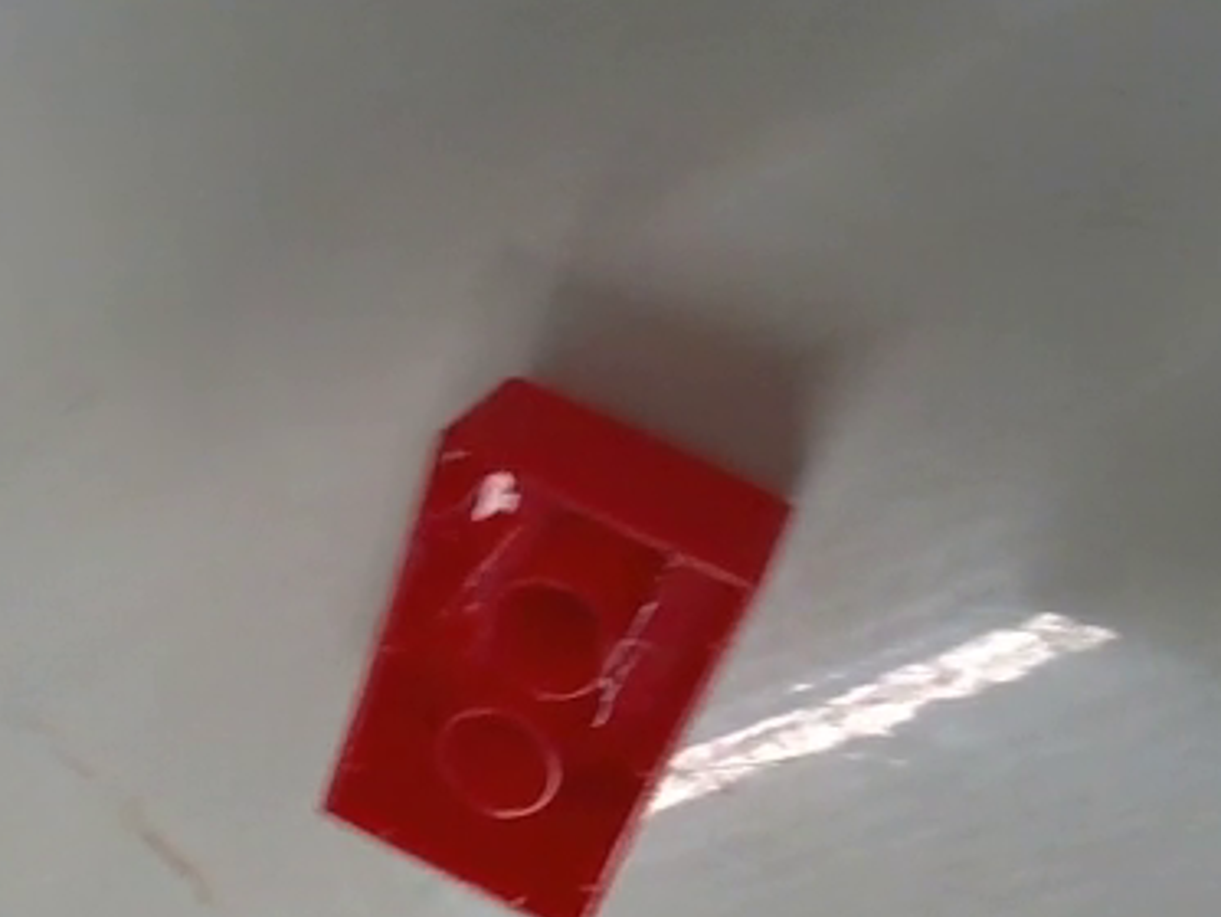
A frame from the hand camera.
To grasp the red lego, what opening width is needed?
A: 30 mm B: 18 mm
A: 30 mm
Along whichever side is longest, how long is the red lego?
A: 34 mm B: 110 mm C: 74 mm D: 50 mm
D: 50 mm
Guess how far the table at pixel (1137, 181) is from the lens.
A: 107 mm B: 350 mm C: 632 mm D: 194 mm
A: 107 mm
